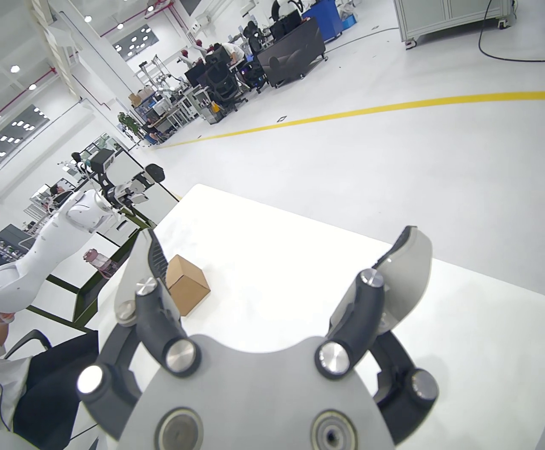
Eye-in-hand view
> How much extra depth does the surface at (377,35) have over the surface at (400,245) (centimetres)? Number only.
302
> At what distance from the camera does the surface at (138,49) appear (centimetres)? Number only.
562
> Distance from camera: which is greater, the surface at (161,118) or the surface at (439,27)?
surface at (161,118)
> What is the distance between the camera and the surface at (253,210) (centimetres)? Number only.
55
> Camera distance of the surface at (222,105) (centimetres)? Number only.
395
